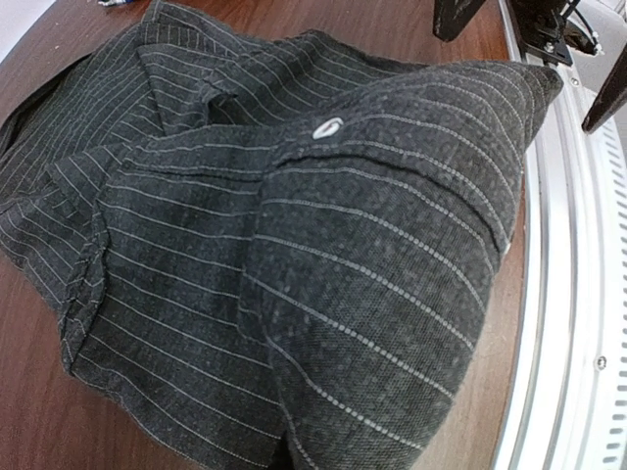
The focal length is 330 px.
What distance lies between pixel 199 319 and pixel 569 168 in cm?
29.7

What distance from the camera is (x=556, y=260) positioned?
0.193 m

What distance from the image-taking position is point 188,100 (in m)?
0.216

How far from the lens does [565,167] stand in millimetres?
217

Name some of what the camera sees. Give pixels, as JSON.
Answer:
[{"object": "pale button", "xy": [328, 128]}]

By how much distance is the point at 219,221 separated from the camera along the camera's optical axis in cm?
18.2

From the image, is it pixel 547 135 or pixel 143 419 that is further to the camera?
pixel 547 135

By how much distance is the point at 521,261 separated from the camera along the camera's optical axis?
19.4 cm

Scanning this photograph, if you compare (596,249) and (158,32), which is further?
(158,32)

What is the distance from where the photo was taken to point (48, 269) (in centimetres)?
17.8

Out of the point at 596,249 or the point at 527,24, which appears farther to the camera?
the point at 527,24

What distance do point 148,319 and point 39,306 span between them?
114mm

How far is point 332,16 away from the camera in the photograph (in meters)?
0.269

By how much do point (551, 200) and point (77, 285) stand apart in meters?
0.340

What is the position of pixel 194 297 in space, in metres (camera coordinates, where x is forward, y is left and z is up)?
(0.172, 0.070, -0.029)

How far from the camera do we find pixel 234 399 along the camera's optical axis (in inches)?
5.83

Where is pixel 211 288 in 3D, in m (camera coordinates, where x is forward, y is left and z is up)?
(0.172, 0.060, -0.024)

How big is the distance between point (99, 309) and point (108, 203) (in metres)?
0.070
